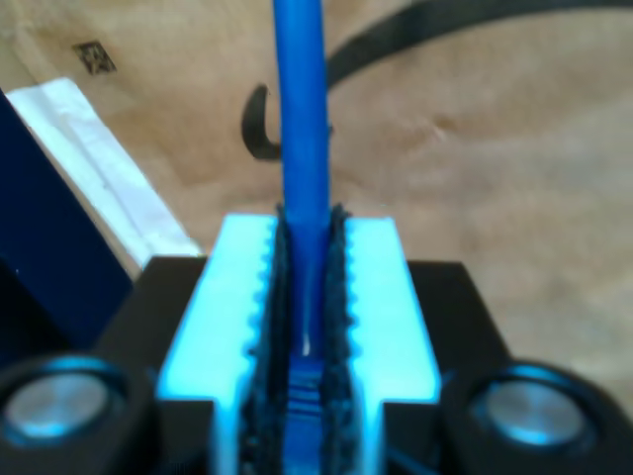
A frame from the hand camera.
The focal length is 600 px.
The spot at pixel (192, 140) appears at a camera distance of 0.38 m.
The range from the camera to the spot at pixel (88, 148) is 0.39 m.
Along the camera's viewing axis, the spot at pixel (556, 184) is 0.37 m out.
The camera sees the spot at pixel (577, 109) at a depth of 0.34 m.
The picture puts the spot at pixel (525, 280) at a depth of 0.43 m.
